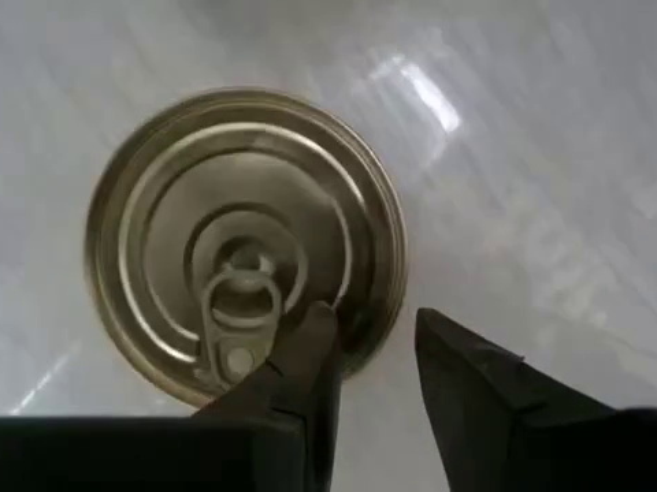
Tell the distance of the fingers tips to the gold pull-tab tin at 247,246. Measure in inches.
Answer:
1.9 inches.
